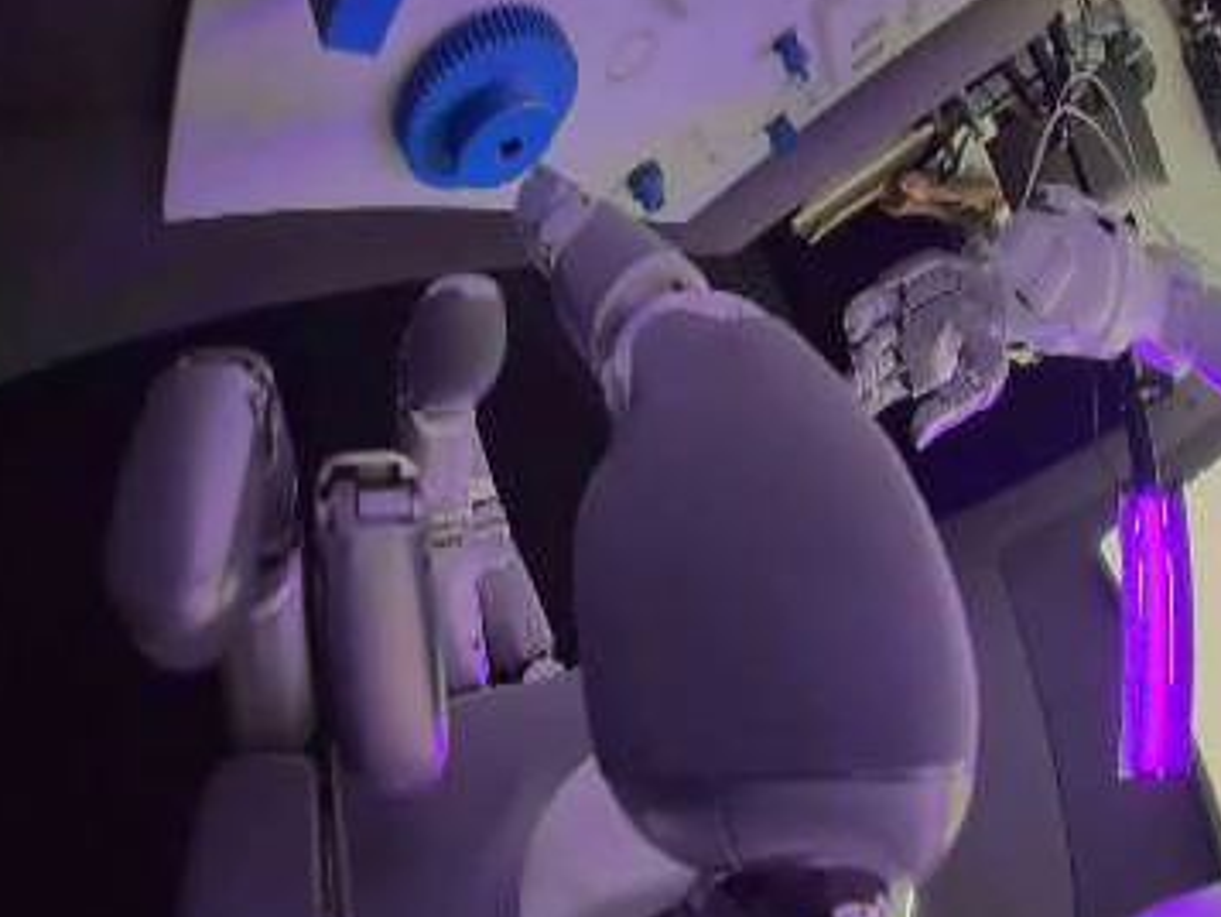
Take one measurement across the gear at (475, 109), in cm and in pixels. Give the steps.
Real size ≈ 5.7 cm
Edge pixels: (412, 173), (558, 28)
Size in the image = √((558 - 412)² + (173 - 28)²) = 206 px
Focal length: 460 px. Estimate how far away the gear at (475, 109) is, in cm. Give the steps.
Distance = focal length · real size / size in the image = 460 · 5.7 / 206 = 12.7 cm
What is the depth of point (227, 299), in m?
0.166
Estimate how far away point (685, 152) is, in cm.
27.0
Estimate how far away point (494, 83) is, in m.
0.121
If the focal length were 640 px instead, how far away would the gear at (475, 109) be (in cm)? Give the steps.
Distance = focal length · real size / size in the image = 640 · 5.7 / 206 = 17.7 cm
